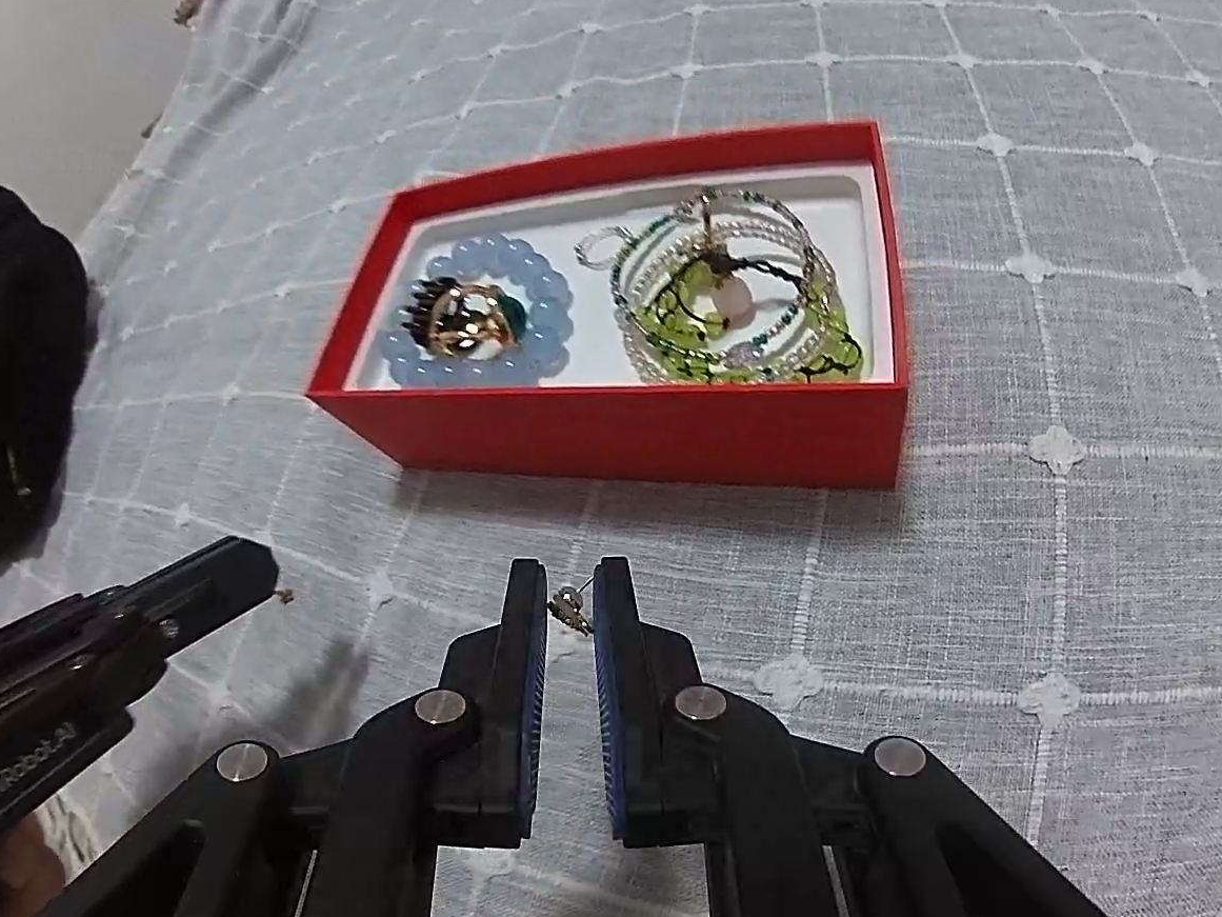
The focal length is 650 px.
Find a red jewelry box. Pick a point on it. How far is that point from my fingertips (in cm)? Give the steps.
Where the fingertips would meet: at (580, 594), depth ≈ 12.9 cm
Red jewelry box: at (776, 431), depth ≈ 15.3 cm
Forward = object depth − fingertip depth = 15.3 − 12.9 = 2.4 cm
Right of the fingertips ≈ 4.8 cm
Down from the fingertips ≈ -3.3 cm
Total distance = √(forward² + right² + down²) = √(2.4² + 4.8² + (-3.3)²) = 6.3 cm
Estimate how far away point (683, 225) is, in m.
0.195
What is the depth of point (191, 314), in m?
0.392
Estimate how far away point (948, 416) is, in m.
0.169
